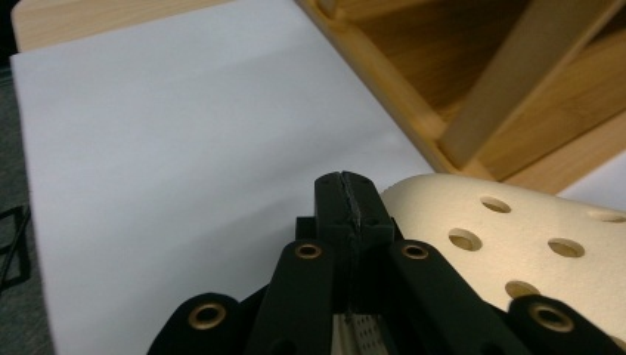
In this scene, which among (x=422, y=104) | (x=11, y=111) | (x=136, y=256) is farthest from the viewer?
(x=11, y=111)

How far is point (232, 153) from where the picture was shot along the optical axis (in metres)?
0.18

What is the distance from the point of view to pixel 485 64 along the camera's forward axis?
0.721 ft

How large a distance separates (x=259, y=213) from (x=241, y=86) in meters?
0.09

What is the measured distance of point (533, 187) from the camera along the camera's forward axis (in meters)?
0.17

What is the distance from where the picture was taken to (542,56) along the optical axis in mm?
112

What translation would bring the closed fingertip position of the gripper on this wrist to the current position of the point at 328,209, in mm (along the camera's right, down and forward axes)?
(-6, 1, -28)

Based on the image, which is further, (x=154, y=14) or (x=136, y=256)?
(x=154, y=14)

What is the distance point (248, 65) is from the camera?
209 mm

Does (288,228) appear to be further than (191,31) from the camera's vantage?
No

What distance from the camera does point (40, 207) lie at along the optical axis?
15.6cm

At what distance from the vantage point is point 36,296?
0.75m

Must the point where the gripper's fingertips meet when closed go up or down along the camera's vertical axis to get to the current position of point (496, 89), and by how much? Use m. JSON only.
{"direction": "up", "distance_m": 0.044}

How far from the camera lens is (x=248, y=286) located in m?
0.15

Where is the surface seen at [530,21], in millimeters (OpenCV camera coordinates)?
(76, -54, 111)

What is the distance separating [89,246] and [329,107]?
0.15 m

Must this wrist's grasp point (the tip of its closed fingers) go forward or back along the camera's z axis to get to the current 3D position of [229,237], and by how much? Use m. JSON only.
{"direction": "forward", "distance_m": 0.042}

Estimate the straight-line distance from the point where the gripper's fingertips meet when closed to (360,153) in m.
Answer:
0.07

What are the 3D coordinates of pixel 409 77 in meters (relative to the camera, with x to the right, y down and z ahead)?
(0.063, -0.065, 0.207)

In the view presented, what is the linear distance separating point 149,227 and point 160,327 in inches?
1.84

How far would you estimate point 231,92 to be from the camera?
198 mm

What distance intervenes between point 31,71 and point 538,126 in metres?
0.31

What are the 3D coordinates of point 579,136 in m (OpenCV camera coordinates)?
(0.161, -0.025, 0.192)

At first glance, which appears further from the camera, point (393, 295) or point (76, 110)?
point (76, 110)

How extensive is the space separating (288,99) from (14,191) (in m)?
1.05

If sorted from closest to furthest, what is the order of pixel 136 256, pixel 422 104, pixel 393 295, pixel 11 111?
pixel 393 295
pixel 136 256
pixel 422 104
pixel 11 111

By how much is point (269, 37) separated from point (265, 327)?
21.2 centimetres
